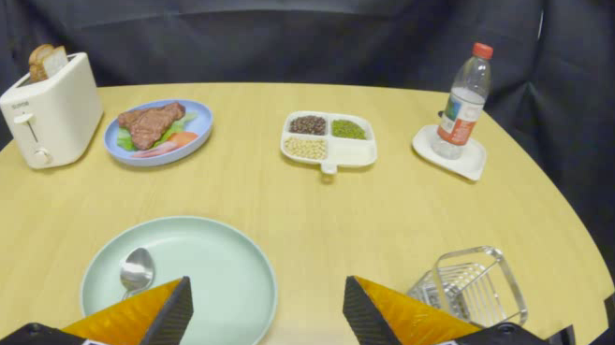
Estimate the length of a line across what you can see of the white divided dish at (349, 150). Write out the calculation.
Actual span ≈ 16.1 cm
Opposite edges: (281, 138), (376, 148)
Span in pixels = √((376 - 281)² + (148 - 138)²) = 96 px
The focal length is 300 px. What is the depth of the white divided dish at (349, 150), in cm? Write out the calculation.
Depth = focal length × actual span / span in pixels = 300 × 16.1 / 96 = 50.3 cm
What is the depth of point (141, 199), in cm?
39.6
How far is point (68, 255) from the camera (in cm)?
29.0
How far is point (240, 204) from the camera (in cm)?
39.8
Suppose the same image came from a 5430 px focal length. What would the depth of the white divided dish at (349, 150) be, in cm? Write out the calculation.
Depth = focal length × actual span / span in pixels = 5430 × 16.1 / 96 = 910.7 cm
